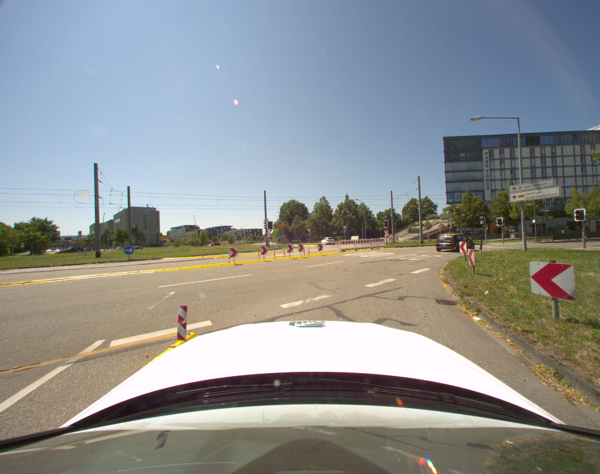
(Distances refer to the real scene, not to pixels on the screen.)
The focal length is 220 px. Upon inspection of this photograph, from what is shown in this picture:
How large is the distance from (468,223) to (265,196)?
46038 millimetres

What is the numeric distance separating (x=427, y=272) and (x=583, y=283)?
375 cm

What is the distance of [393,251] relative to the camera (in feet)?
66.0

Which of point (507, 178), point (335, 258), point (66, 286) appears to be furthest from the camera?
point (507, 178)

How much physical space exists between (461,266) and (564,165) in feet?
293

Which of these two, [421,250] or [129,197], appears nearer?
[421,250]

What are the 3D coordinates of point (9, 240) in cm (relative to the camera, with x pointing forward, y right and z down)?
(5809, -7630, 120)

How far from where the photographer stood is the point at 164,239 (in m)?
73.9

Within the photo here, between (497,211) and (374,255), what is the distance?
5288 cm

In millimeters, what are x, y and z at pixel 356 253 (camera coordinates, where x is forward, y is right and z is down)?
(17957, 4203, 1418)

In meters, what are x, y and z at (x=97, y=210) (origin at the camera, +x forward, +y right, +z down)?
(20.87, -19.21, -2.28)

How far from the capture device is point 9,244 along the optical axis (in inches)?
2271

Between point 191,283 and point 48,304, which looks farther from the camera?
point 191,283

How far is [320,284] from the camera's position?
693cm

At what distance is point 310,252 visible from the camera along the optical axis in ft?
67.6

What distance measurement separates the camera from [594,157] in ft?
57.7

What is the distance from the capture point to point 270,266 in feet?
37.6

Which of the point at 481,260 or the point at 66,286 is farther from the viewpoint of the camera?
the point at 481,260

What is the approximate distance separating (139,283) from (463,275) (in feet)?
34.4

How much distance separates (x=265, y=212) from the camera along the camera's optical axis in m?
34.6

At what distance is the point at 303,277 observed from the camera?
828cm

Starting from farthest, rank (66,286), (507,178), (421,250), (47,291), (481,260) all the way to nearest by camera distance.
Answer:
(507,178)
(421,250)
(481,260)
(66,286)
(47,291)

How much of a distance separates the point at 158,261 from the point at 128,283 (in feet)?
26.5
